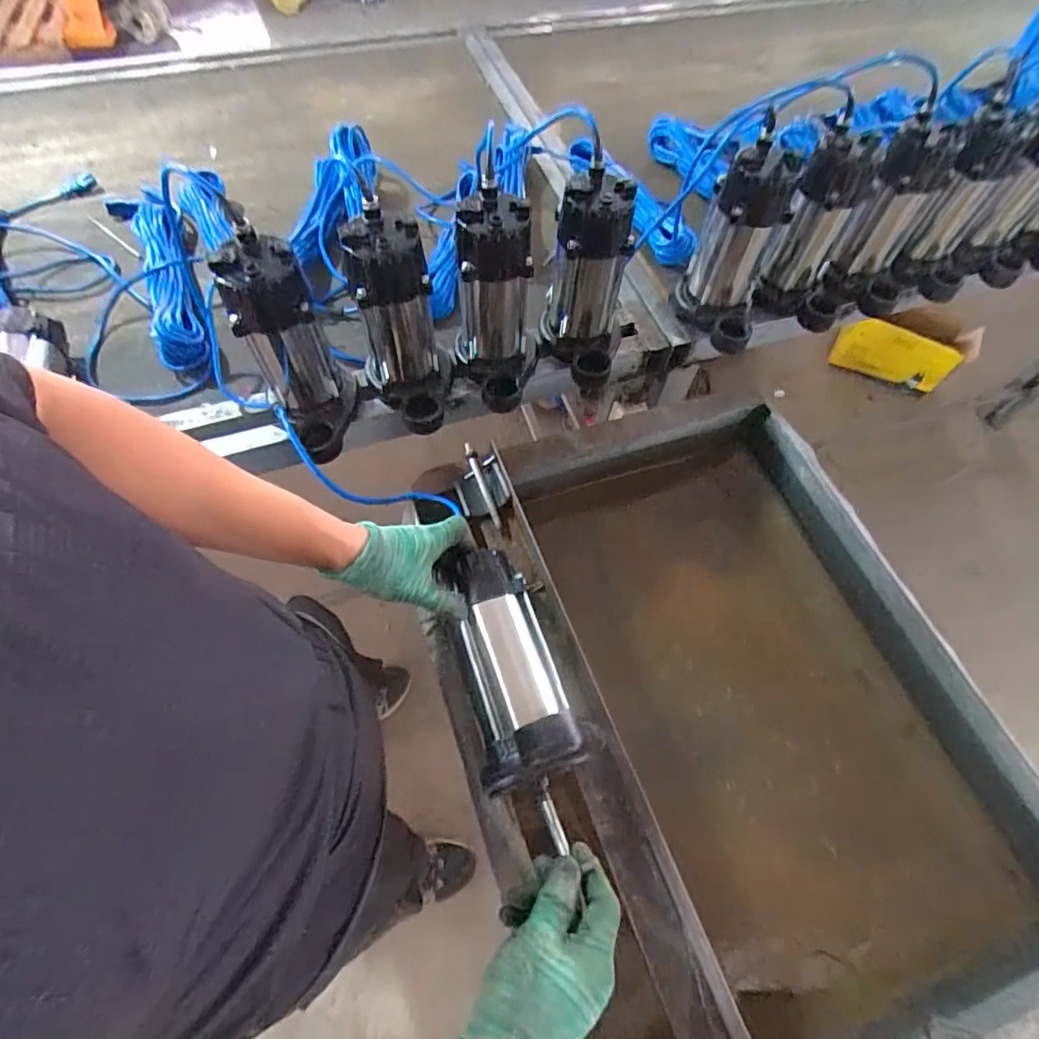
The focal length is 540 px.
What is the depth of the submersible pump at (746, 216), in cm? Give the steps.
Endpoints: (773, 107), (698, 330)
Actual size ≈ 33.9 cm
Apparent size = sqrt((773 - 698)^2 + (330 - 107)^2) = 235 px
Distance = focal length * actual size / apparent size = 540 * 33.9 / 235 = 77.9 cm
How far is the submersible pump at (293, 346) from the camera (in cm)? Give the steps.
Endpoints: (222, 200), (342, 448)
Actual size ≈ 33.9 cm
Apparent size = sqrt((342 - 222)^2 + (448 - 200)^2) = 276 px
Distance = focal length * actual size / apparent size = 540 * 33.9 / 276 = 66.3 cm
